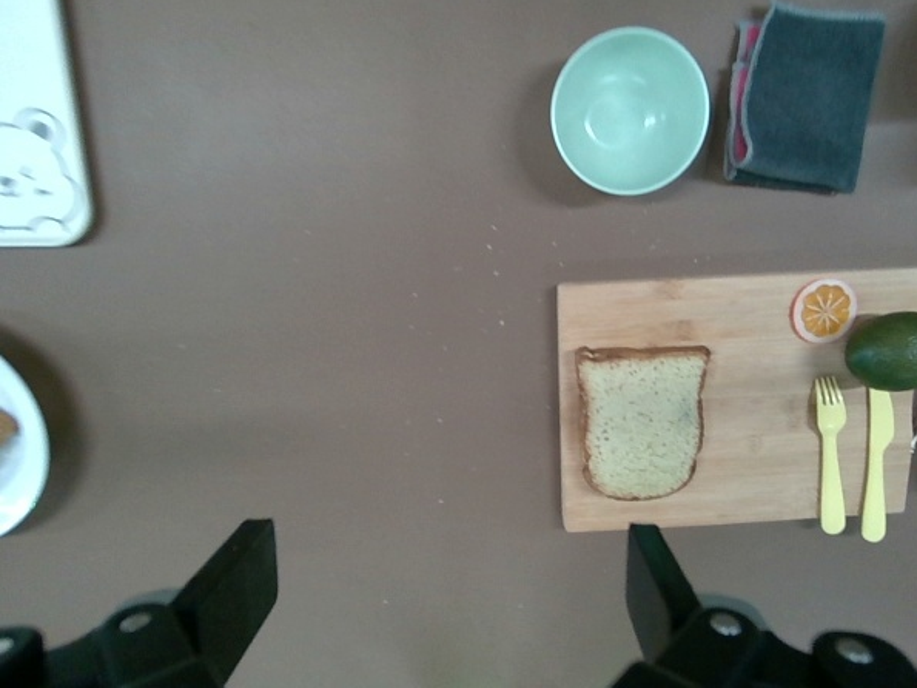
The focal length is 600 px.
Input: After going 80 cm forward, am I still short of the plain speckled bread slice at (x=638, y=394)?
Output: no
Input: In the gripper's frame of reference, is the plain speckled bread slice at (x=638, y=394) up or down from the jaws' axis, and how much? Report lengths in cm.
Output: It's 5 cm down.
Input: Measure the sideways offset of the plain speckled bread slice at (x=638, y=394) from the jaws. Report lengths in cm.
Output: Estimate: 14 cm right.
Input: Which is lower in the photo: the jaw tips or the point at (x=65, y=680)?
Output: In the photo, the point at (x=65, y=680) appears lower than the jaw tips.
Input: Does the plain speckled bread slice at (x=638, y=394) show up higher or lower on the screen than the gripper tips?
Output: In the photo, the plain speckled bread slice at (x=638, y=394) appears higher than the gripper tips.
